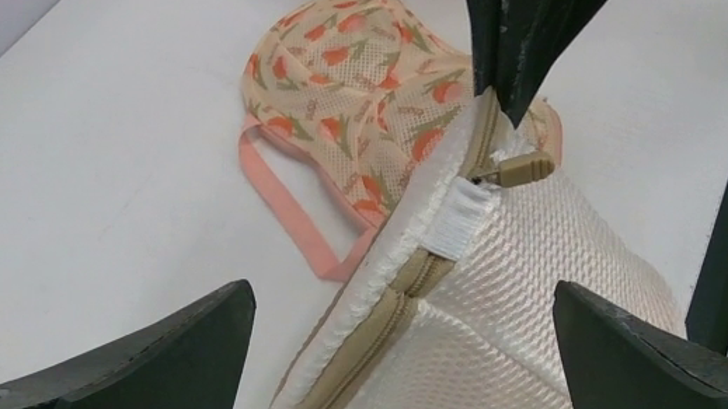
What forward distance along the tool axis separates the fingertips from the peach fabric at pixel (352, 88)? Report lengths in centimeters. 30.1 centimeters
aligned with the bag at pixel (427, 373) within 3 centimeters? no
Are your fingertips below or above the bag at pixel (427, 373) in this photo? above
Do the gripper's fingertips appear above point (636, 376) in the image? yes
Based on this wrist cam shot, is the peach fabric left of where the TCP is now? yes
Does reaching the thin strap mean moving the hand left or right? left
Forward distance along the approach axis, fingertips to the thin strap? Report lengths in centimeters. 22.4 centimeters
